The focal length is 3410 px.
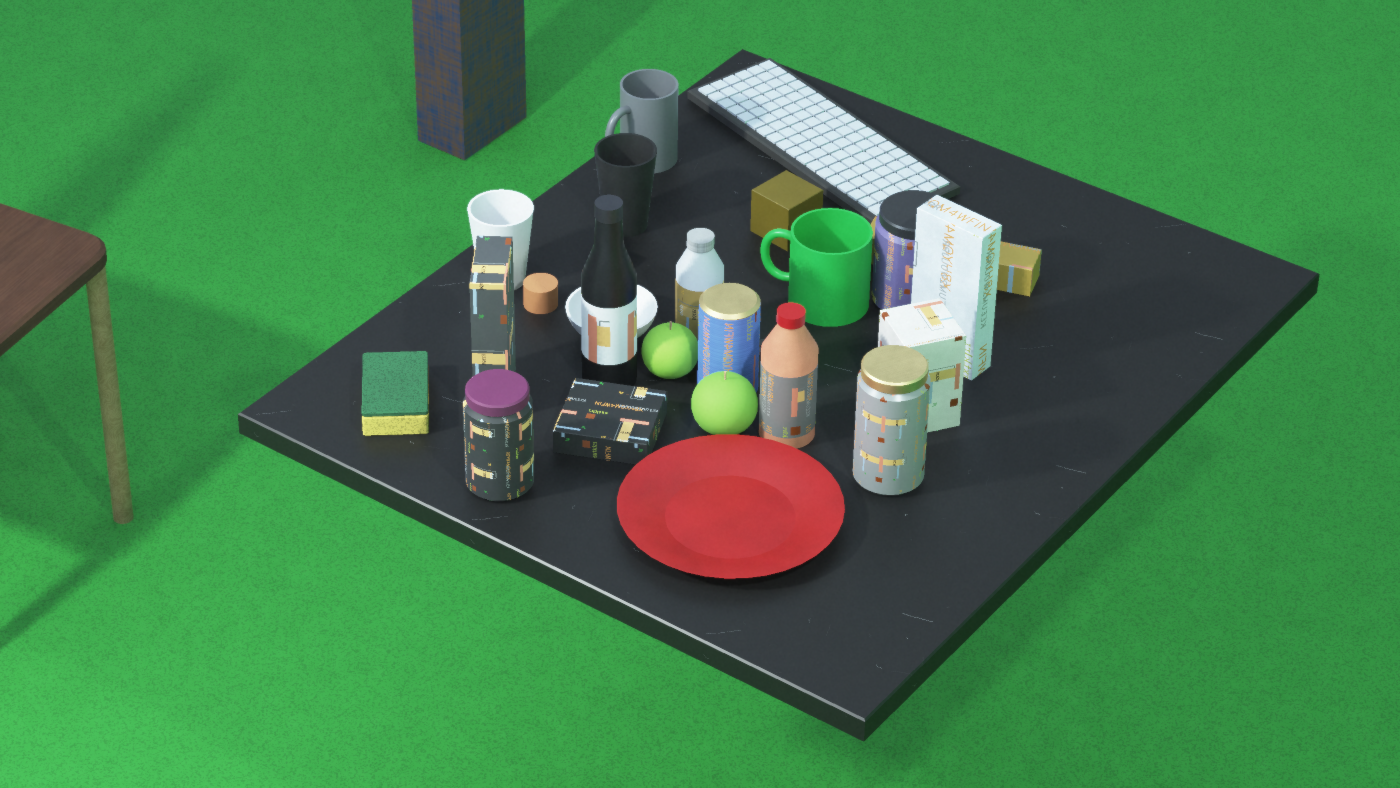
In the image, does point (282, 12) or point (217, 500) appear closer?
point (217, 500)

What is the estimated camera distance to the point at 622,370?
3688 mm

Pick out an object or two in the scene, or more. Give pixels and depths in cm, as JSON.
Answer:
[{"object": "bottle", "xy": [609, 301], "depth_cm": 362.7}, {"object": "plate", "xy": [730, 506], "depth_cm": 354.6}]

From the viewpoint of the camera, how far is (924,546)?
350.5 cm

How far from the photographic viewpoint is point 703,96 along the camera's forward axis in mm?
4159

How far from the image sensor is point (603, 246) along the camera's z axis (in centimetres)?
360.3

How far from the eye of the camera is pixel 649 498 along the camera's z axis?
3544mm

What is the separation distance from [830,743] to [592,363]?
0.922 meters

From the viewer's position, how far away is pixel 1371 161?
5.524 meters

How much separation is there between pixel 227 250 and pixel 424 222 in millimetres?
311

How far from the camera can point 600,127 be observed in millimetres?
5574

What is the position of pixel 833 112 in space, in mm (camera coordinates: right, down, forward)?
(162, -341, 4129)

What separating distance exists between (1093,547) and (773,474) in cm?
125.3

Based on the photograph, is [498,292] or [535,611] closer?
[498,292]

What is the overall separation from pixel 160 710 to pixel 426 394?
99.1 cm

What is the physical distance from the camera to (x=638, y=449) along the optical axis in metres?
3.592

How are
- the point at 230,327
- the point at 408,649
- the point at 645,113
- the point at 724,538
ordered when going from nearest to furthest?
the point at 724,538, the point at 645,113, the point at 408,649, the point at 230,327

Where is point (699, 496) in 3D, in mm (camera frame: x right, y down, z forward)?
(-1, 107, 3558)
